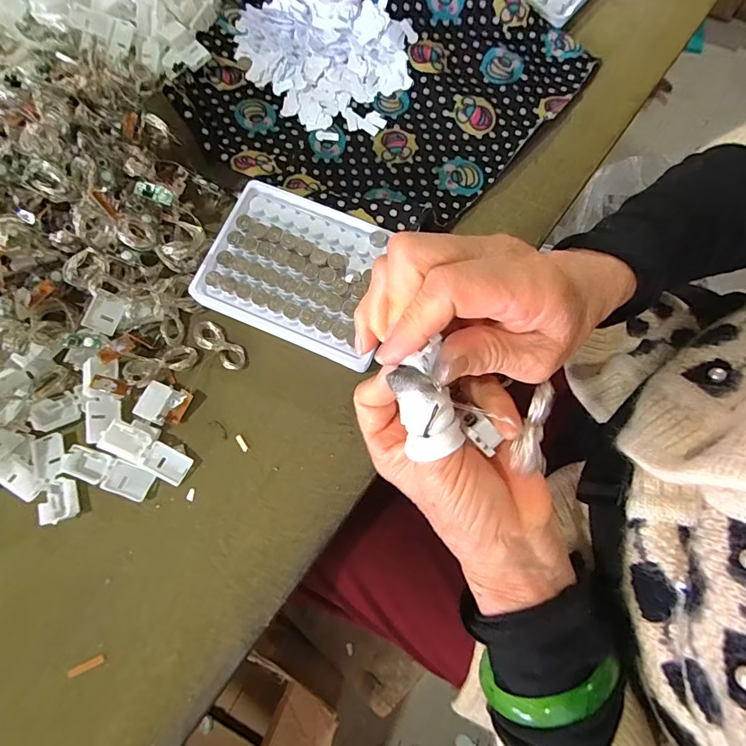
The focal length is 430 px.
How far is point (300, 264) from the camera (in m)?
0.283
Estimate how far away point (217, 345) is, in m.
0.292
